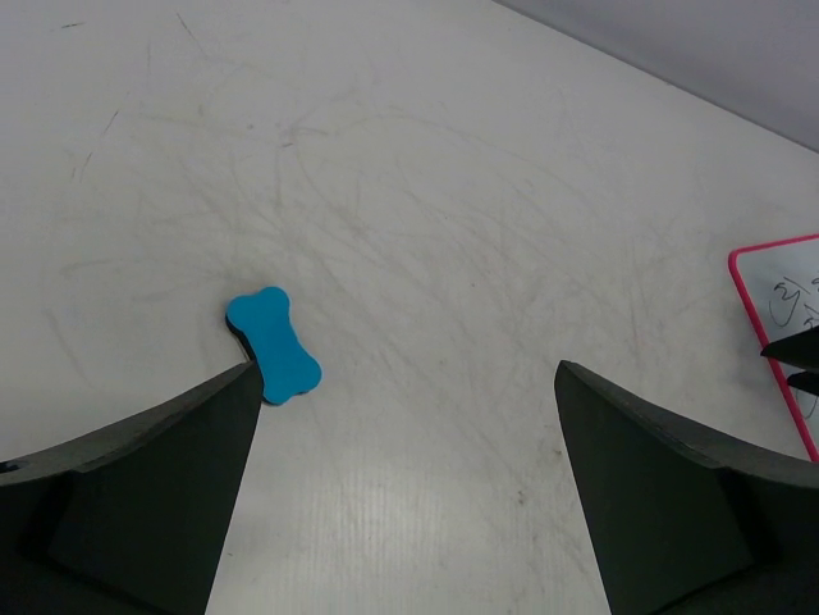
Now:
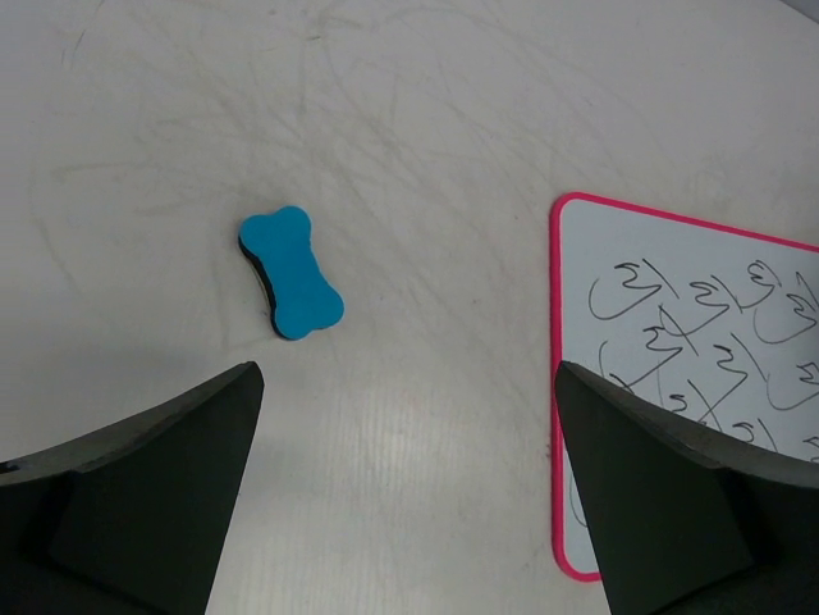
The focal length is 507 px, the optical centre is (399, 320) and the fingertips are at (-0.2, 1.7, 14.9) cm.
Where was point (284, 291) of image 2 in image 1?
[267, 361]
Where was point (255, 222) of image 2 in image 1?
[240, 302]
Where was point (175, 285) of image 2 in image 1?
[169, 361]
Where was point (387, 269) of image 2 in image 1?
[359, 337]
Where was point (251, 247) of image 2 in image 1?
[237, 324]
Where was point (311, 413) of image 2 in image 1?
[295, 473]
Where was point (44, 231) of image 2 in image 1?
[52, 321]
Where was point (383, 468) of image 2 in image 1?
[365, 521]
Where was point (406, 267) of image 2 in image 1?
[376, 334]
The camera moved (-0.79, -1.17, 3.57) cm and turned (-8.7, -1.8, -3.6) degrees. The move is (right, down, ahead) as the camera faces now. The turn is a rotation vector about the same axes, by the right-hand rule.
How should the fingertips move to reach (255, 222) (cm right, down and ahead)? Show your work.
Same point in image 1: (240, 302)
Lens distortion: small
Without the rotation = (240, 302) rotated by (8.7, 1.8, 3.6) degrees = (258, 215)
Disparity in y = 215 - 222 = -7 px, too small to triangulate
Depth ≈ 27.6 cm
Right of the camera = (x - centre x) × depth / focal length = (255 - 399) × 27.6 / 507 = -7.8 cm
Down from the camera = (y - centre y) × depth / focal length = (222 - 320) × 27.6 / 507 = -5.3 cm
Offset = (right, down, depth) - fingertips = (-7.8, -5.3, 27.6) - (-0.2, 1.7, 14.9) = (-7.6, -7.0, 12.7) cm
Would the fingertips close on that exact spot? no
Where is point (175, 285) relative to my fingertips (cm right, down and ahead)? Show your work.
Same point in image 1: (169, 361)
Lens distortion: small
Without the rotation = (169, 361) rotated by (8.7, 1.8, 3.6) degrees = (188, 270)
Disparity in y = 270 - 285 = -15 px
Pixels from centre = 270 - 320 = -50 px
Depth = (focal length × move down - pixels from centre × move ahead) / disparity = (507 × (-1.17) - (-50) × 3.57) / (-15) = (-593.19 - (-178.5)) / (-15) = -414.69 / (-15) = 27.6 cm
Right of the camera = (x - centre x) × depth / focal length = (175 - 399) × 27.6 / 507 = -12.2 cm
Down from the camera = (y - centre y) × depth / focal length = (285 - 320) × 27.6 / 507 = -1.9 cm
Offset = (right, down, depth) - fingertips = (-12.2, -1.9, 27.6) - (-0.2, 1.7, 14.9) = (-12.0, -3.6, 12.7) cm
Would the fingertips close on that exact spot? no
